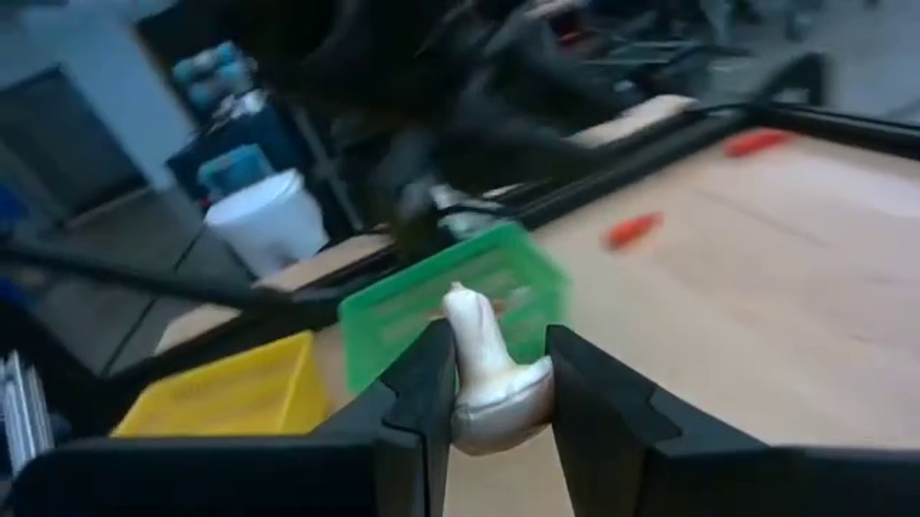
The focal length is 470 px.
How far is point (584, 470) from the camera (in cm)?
8.0
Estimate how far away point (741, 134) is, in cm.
47.6
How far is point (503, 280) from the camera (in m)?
0.39
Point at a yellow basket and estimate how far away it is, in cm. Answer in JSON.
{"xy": [253, 394], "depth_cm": 37.1}
